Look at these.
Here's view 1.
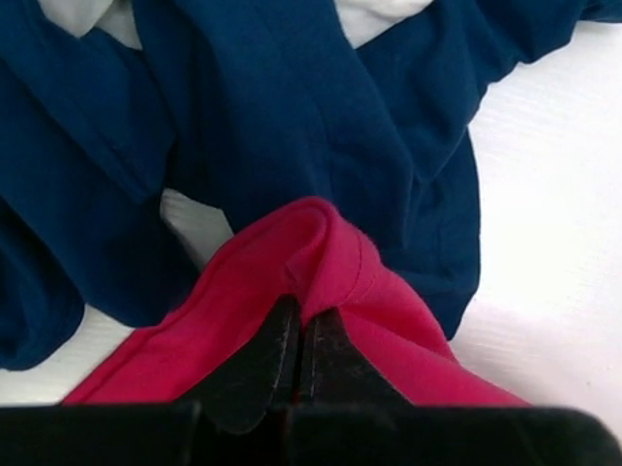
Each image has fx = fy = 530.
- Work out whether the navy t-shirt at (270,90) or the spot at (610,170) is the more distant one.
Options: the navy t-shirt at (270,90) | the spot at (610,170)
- the spot at (610,170)
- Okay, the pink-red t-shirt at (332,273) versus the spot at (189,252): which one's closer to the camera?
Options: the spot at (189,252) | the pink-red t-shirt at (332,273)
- the pink-red t-shirt at (332,273)
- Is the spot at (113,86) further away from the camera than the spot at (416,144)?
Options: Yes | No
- No
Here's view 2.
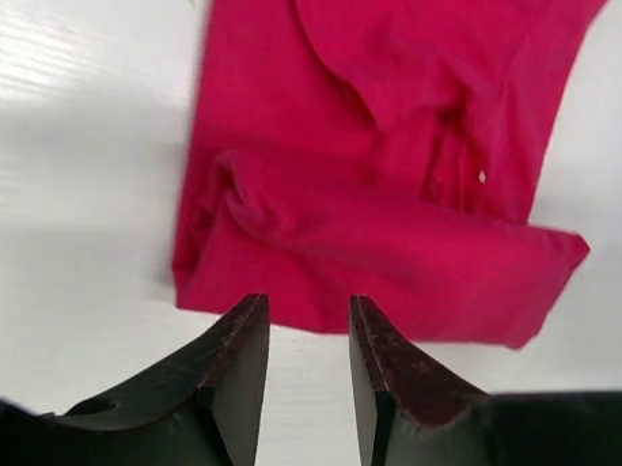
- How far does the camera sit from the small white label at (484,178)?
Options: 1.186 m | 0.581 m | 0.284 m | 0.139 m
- 0.284 m
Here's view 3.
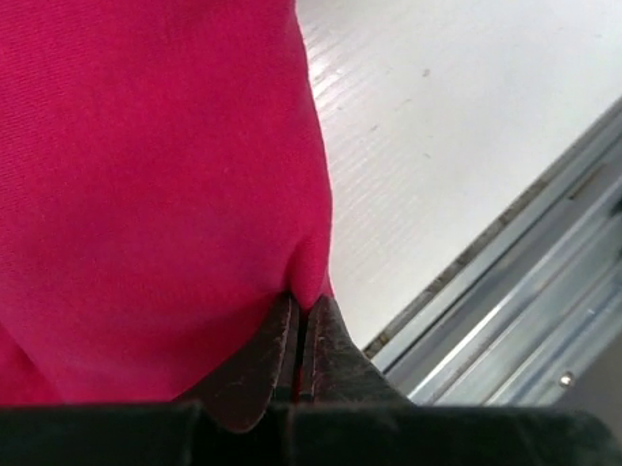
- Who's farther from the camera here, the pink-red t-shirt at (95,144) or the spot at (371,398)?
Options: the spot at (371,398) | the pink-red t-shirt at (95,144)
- the pink-red t-shirt at (95,144)
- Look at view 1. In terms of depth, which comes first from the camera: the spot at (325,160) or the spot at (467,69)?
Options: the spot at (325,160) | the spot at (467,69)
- the spot at (325,160)
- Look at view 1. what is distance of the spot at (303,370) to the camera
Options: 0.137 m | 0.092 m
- 0.092 m
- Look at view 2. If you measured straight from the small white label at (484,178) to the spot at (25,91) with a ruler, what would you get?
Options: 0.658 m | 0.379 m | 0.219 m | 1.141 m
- 0.219 m
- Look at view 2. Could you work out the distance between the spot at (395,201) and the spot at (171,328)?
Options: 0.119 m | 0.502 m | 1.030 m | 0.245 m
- 0.119 m
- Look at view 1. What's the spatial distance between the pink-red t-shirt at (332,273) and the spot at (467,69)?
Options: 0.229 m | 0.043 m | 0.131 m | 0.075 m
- 0.131 m
